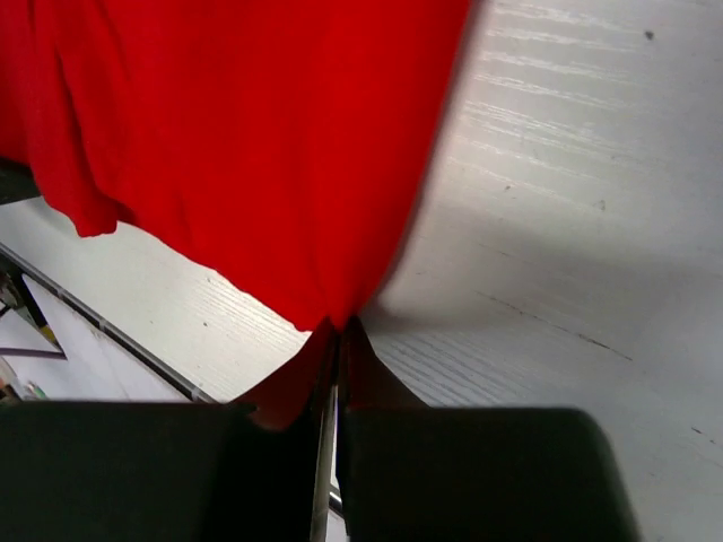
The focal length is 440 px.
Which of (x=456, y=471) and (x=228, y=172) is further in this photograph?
(x=228, y=172)

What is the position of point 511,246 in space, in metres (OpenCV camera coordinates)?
(0.034, -0.007, 0.101)

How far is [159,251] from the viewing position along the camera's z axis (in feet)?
0.664

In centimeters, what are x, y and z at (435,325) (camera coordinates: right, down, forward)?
(2.1, 1.4, 12.7)

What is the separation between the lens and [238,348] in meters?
0.208

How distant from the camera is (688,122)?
0.234 ft

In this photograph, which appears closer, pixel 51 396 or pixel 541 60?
pixel 541 60

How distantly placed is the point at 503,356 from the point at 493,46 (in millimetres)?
75

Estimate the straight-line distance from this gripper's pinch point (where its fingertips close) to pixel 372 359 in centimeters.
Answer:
4.7

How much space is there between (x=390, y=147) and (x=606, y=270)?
0.053m

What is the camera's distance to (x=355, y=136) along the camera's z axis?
0.340 feet

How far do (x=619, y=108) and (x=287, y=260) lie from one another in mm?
100

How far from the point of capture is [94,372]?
37.8 centimetres

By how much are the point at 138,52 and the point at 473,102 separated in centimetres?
10.6

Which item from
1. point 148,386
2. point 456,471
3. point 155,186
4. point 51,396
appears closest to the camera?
point 456,471

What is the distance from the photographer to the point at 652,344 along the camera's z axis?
93 mm

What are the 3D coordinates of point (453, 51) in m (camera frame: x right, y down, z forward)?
(0.018, -0.044, 0.085)

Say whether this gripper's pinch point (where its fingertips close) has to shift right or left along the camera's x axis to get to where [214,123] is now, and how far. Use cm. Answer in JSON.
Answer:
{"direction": "left", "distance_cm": 3.8}

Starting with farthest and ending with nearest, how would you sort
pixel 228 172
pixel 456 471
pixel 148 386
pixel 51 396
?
1. pixel 51 396
2. pixel 148 386
3. pixel 228 172
4. pixel 456 471

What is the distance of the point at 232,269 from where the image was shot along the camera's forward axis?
6.56 inches

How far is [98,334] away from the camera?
311 millimetres

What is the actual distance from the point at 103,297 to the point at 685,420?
0.986 ft

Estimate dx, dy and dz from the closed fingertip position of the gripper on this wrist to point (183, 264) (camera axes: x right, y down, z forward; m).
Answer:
(-0.073, -0.022, 0.046)

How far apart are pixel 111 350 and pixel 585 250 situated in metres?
0.324

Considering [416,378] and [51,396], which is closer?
[416,378]

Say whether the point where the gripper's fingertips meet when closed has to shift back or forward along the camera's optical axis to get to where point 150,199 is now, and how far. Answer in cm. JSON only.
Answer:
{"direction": "forward", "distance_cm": 2.4}

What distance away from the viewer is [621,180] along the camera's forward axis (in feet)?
0.266
